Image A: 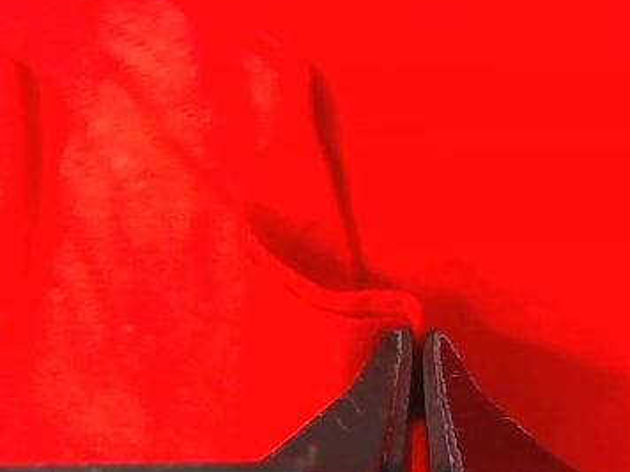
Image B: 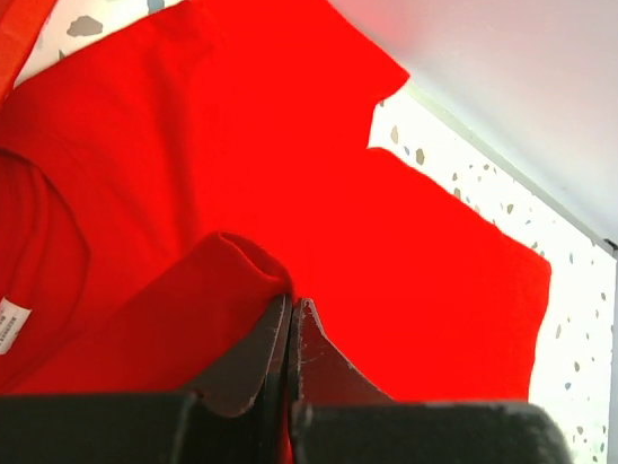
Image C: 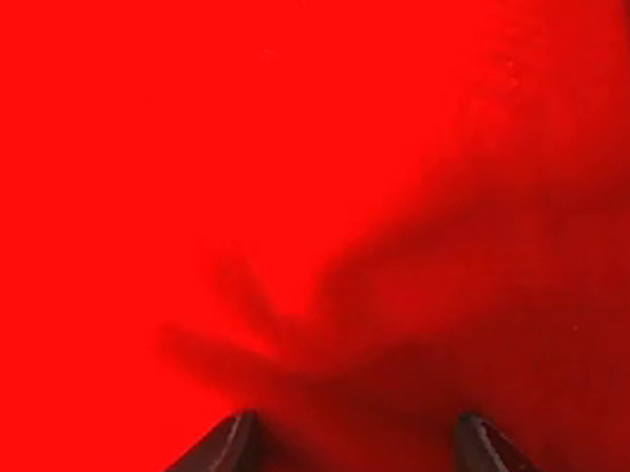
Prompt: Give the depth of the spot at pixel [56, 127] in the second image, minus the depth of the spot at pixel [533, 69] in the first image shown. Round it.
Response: 12 cm.

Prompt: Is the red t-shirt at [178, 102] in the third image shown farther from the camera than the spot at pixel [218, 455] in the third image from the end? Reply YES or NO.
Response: NO.

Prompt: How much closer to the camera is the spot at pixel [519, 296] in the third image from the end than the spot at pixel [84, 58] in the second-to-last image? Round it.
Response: 13 cm.

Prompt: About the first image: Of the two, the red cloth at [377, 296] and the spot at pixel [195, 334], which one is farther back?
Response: The spot at pixel [195, 334].

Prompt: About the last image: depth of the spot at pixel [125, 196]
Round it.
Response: 15 cm.

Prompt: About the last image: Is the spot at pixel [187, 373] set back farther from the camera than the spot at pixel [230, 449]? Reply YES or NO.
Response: YES.

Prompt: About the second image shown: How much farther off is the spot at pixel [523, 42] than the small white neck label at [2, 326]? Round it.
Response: 16 cm.

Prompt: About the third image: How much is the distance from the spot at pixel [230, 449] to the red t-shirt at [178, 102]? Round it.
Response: 5 cm.

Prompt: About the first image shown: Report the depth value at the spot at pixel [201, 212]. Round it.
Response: 18 cm.

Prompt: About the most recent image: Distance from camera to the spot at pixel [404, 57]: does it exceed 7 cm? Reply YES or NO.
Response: YES.

